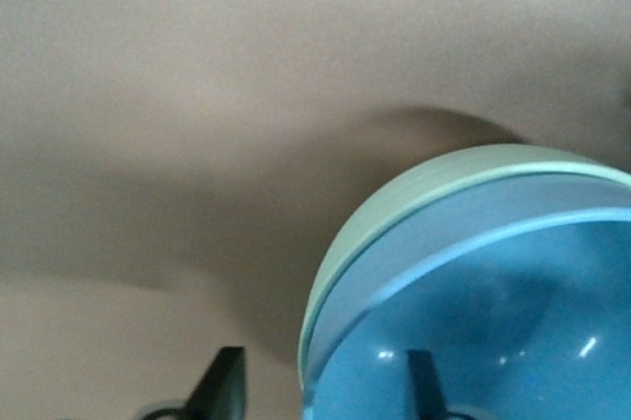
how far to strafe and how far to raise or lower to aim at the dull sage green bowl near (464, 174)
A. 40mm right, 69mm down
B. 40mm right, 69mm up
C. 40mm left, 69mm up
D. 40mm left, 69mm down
B. 40mm right, 69mm up
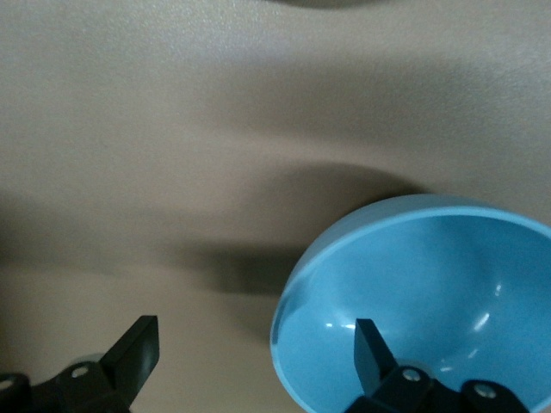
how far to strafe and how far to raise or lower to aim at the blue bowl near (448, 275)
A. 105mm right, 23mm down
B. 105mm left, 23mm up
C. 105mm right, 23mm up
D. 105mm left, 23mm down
C. 105mm right, 23mm up
